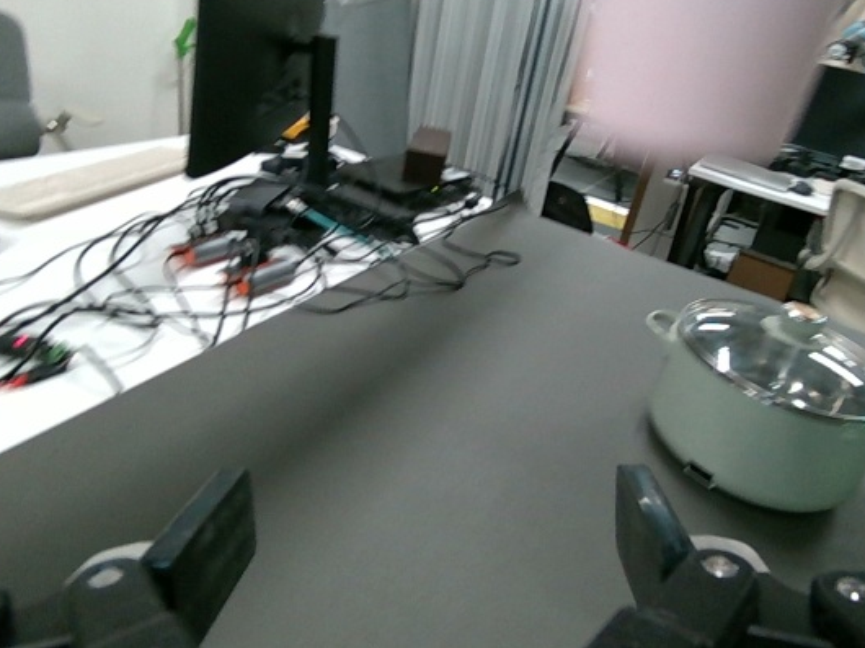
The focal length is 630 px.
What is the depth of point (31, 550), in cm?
47.5
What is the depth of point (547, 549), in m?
0.568
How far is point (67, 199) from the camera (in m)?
1.007
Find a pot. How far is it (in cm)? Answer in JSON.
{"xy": [774, 410], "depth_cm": 60.7}
